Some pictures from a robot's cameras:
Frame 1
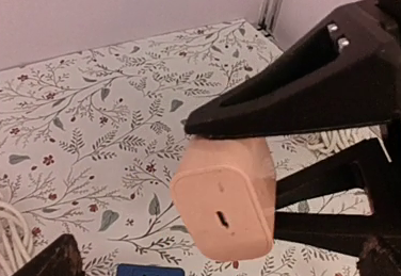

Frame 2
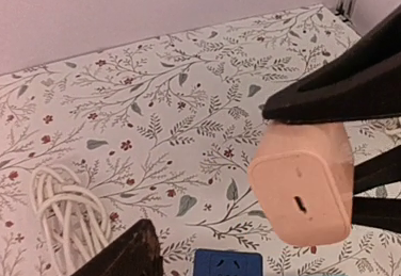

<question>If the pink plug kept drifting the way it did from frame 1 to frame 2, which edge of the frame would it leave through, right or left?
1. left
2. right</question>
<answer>2.</answer>
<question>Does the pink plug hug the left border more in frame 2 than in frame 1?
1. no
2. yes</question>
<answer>1.</answer>
